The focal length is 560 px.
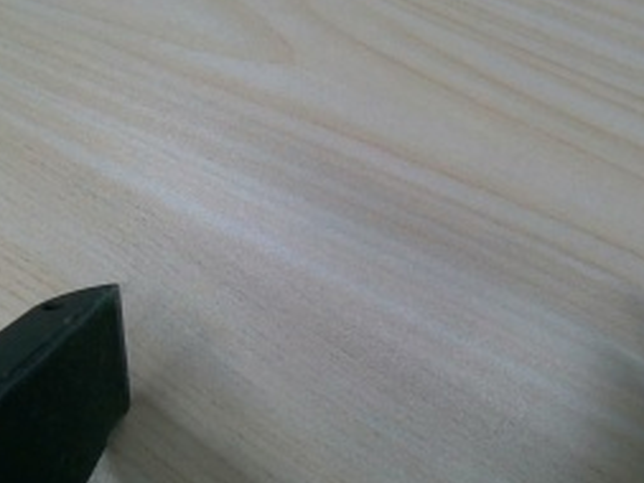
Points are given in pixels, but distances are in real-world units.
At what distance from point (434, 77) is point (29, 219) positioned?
0.097m

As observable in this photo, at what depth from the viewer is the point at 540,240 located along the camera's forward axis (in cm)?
11.3

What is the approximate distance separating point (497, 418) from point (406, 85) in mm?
80

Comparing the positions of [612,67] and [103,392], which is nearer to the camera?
[103,392]

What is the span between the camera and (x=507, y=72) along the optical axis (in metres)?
0.136

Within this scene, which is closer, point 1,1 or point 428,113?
point 428,113

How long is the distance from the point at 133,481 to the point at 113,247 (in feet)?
0.152

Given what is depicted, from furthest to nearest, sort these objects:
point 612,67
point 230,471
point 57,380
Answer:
point 612,67
point 230,471
point 57,380

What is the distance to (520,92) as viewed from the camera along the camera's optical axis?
0.434ft

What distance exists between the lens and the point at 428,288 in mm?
108

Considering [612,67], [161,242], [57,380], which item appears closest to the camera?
[57,380]

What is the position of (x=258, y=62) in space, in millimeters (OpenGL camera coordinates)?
(-16, 44, -139)

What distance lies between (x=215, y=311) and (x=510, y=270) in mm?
59

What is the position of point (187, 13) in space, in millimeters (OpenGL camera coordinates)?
(-35, 60, -148)

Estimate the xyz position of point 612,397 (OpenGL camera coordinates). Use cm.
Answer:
(5.2, -2.8, -9.6)

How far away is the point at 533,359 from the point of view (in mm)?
100

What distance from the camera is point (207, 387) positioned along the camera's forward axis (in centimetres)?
9.9

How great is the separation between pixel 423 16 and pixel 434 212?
61mm

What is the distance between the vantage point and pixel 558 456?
9.2cm

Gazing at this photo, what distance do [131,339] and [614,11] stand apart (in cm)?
14.4

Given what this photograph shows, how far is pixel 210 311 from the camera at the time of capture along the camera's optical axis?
0.350 feet

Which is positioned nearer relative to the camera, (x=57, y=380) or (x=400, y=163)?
(x=57, y=380)

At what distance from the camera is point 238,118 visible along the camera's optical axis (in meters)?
0.130
